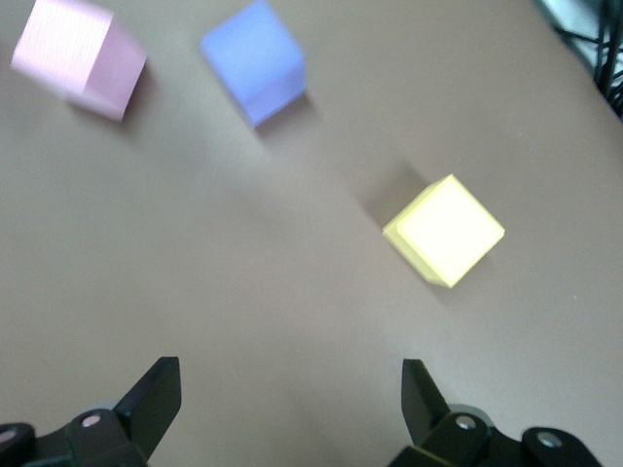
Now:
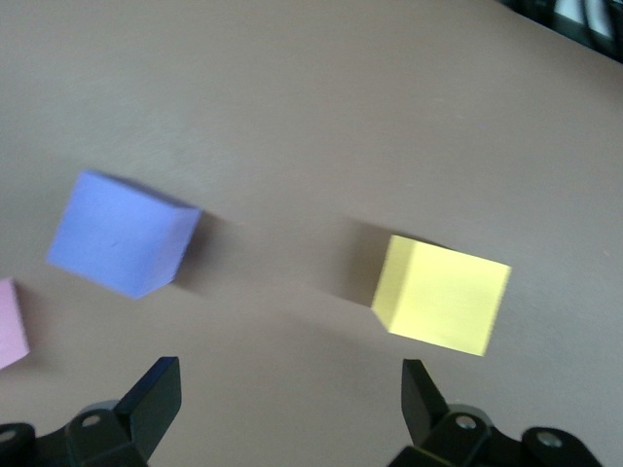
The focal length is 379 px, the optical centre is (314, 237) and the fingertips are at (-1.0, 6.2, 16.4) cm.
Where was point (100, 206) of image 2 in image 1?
[256, 24]
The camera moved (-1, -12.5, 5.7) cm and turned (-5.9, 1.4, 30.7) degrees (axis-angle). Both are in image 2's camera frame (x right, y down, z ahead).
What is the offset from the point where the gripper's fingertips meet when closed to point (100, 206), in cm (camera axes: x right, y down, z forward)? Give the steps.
In image 1: (256, 24)
Lens distortion: small
Without the rotation = (256, 24) rotated by (5.9, -1.4, -30.7) degrees = (125, 37)
Parallax in y = 37 − 206 = -169 px
Pixels from centre = 37 − 237 = -200 px
Depth = (focal length × move down − pixels from centre × move ahead) / parallax = (379 × (-12.5) − (-200) × 5.7) / (-169) = (-4737.5 − (-1140)) / (-169) = -3597.5 / (-169) = 21.3 cm
Right of the camera = (x − centre x) × depth / focal length = (100 − 314) × 21.3 / 379 = -12.0 cm
Down from the camera = (y − centre y) × depth / focal length = (206 − 237) × 21.3 / 379 = -1.7 cm
Offset = (right, down, depth) − fingertips = (-12.0, -1.7, 21.3) − (-1.0, 6.2, 16.4) = (-11.0, -7.9, 4.9) cm
Between the fingers? no
